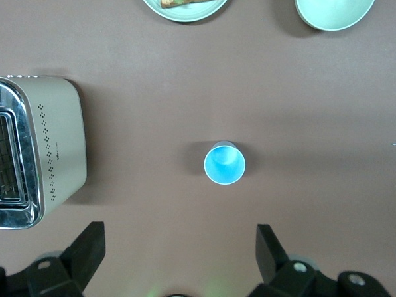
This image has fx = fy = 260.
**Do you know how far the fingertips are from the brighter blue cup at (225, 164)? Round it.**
40 cm

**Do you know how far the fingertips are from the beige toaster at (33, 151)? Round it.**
34 cm

